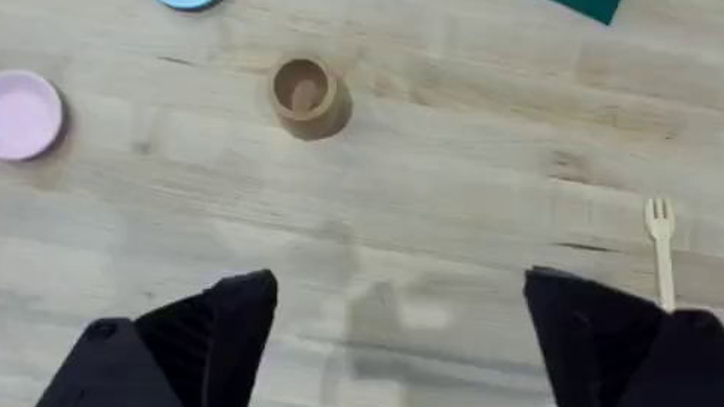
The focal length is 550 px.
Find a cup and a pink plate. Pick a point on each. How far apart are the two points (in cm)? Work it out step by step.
Cup: pixel (304, 95), depth ~ 46.7 cm
Pink plate: pixel (14, 114), depth ~ 47.8 cm
Offset across the image ~ 25.6 cm
Depth offset = 47.8 - 46.7 = 1.1 cm
Distance = sqrt(offset across the image**2 + depth offset**2) = sqrt(25.6**2 + 1.1**2) = 25.6 cm
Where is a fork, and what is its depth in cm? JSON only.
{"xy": [660, 253], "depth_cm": 49.2}
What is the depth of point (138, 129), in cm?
48.6
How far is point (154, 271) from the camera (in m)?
0.48
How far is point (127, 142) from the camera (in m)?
0.48
